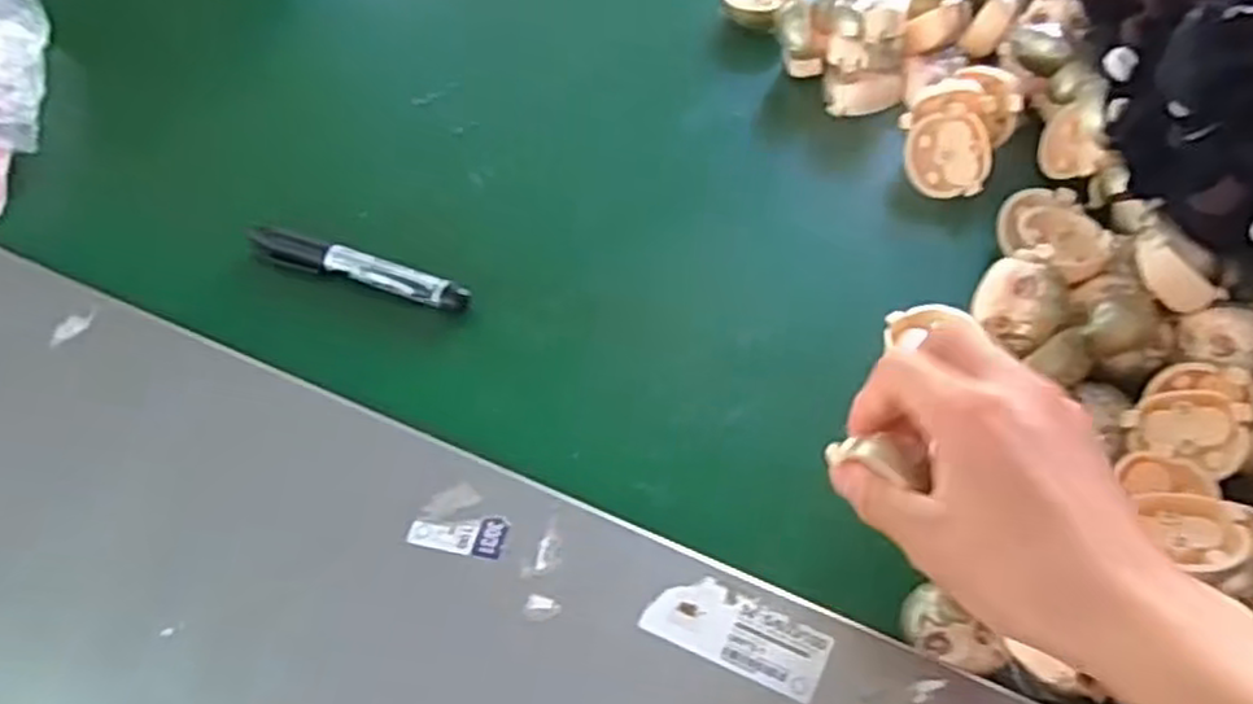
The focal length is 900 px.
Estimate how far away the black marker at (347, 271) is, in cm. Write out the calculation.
Opposite edges: (250, 238), (470, 303)
Actual size parallel to the image plane ≈ 13.3 cm
Size in the image = √((470 - 250)² + (303 - 238)²) = 229 px
Distance = focal length × actual size / size in the image = 900 × 13.3 / 229 = 52.3 cm
